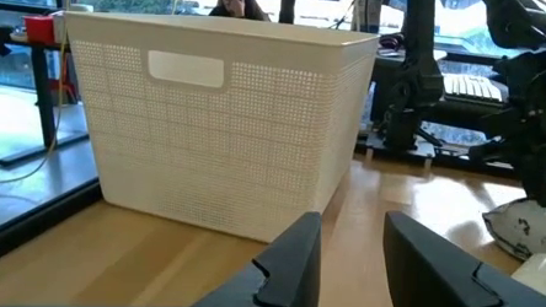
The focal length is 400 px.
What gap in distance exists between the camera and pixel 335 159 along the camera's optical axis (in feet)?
1.570

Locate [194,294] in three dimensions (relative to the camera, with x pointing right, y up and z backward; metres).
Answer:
(-0.069, -0.126, -0.359)

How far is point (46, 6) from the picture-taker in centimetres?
347.8

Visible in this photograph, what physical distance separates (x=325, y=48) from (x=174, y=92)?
16.2 centimetres

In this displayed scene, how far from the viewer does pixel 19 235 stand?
41.4cm

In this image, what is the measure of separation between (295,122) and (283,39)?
0.078 meters

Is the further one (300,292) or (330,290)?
(330,290)

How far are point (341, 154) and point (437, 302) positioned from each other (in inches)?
18.28

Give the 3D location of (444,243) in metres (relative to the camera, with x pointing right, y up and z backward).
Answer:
(0.035, -0.019, -0.079)

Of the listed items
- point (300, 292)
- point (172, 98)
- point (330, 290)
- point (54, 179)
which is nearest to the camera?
point (300, 292)

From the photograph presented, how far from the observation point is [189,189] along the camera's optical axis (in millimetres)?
456

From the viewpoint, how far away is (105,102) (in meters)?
0.445

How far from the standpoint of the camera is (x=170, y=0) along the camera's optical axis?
3.263 metres

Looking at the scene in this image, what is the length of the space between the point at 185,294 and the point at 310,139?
0.184 meters

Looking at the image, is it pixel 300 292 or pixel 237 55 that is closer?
pixel 300 292

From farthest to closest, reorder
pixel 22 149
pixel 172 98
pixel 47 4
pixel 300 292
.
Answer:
pixel 47 4, pixel 22 149, pixel 172 98, pixel 300 292

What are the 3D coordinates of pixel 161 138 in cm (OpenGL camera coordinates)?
(-11.9, 1.6, -44.2)

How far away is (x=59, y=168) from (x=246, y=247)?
98.65 inches

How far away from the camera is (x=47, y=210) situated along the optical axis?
450 millimetres

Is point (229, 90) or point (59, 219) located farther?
point (59, 219)

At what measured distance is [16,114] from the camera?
11.503 ft

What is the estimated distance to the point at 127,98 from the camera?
0.434 meters

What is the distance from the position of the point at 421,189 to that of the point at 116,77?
17.98 inches
